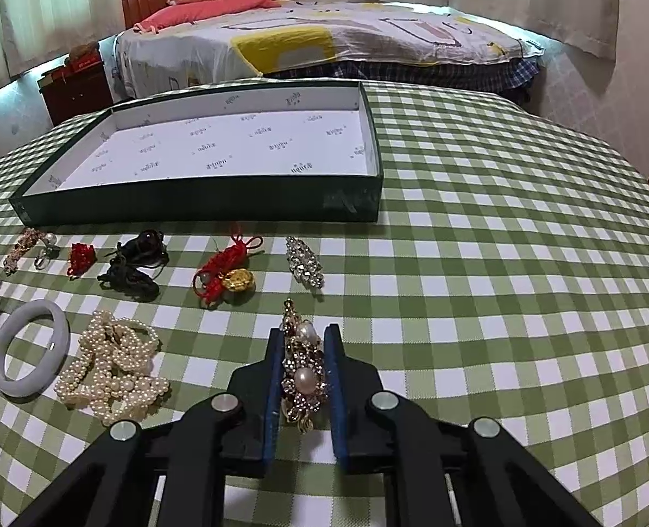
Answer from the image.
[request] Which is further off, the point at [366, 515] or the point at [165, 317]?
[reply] The point at [165, 317].
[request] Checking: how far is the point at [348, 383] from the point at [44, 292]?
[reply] 220mm.
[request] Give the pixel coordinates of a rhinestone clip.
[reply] [306, 260]
